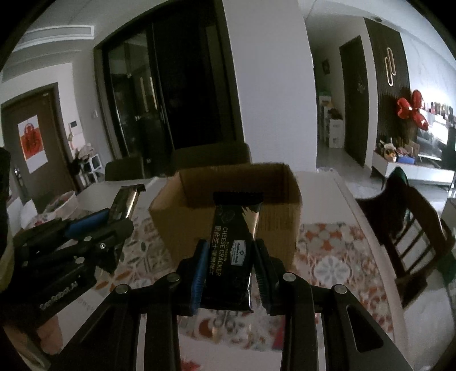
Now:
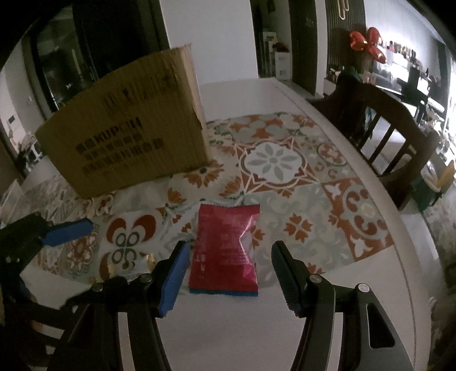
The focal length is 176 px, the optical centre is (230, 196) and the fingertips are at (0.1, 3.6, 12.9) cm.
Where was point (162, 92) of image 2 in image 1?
[281, 229]
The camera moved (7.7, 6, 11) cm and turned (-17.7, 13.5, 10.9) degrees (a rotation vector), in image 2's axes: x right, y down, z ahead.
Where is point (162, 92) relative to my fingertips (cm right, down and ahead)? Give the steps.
In image 1: (281, 229)
Lens distortion: too large to triangulate
Depth ≈ 13.5 cm
Right of the camera ≈ -6.4 cm
Down from the camera ≈ -9.7 cm
From the fingertips = (right, down, depth) - fingertips = (-6.4, -9.7, 13.5) - (0.1, 3.6, 12.9) = (-6.5, -13.3, 0.6) cm
Between the fingers? no
